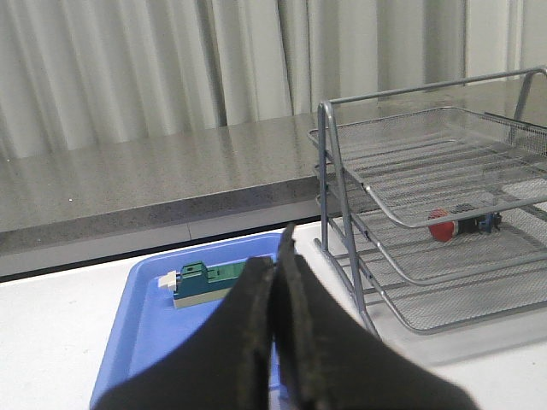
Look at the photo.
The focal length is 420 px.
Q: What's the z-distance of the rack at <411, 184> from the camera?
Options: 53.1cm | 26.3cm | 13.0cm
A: 53.1cm
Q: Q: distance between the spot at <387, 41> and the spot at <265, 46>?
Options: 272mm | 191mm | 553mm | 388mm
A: 388mm
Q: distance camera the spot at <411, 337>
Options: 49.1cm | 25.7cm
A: 49.1cm
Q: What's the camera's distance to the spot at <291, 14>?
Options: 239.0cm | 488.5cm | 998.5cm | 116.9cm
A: 116.9cm
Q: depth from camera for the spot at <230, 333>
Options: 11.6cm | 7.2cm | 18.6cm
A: 7.2cm
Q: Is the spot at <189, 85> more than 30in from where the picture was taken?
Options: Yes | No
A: Yes
